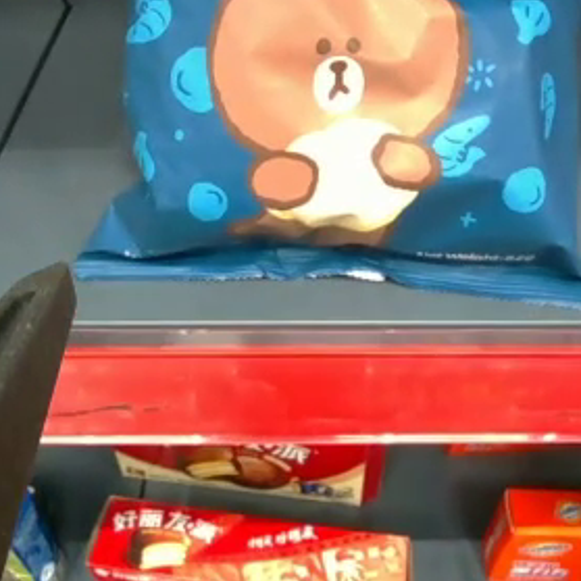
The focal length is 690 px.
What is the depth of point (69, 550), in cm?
57.8
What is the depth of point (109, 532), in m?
0.487
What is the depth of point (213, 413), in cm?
23.9
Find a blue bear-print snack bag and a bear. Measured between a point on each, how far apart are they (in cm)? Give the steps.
Blue bear-print snack bag: pixel (350, 90), depth ≈ 19.7 cm
Bear: pixel (342, 36), depth ≈ 19.1 cm
Gap across the image ≈ 1.4 cm
Depth gap = 19.7 - 19.1 = 0.6 cm
Total distance = √(gap across the image² + depth gap²) = √(1.4² + 0.6²) = 1.5 cm
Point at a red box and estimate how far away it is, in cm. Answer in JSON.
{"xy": [267, 579], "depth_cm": 46.1}
